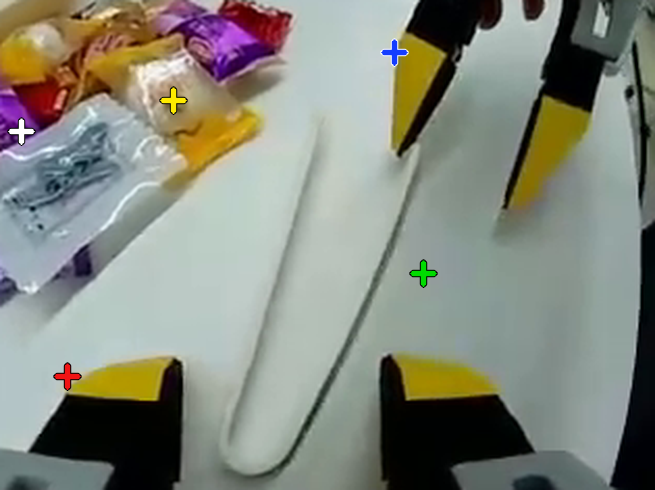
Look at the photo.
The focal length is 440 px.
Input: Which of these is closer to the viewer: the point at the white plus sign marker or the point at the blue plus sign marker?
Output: The point at the white plus sign marker.
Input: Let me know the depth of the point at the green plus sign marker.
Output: 6.7 inches.
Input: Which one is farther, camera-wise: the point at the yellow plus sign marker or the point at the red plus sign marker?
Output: The point at the yellow plus sign marker.
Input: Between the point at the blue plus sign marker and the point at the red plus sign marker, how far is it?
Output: 9.2 inches.
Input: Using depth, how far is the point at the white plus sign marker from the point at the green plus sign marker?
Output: 6.6 inches.
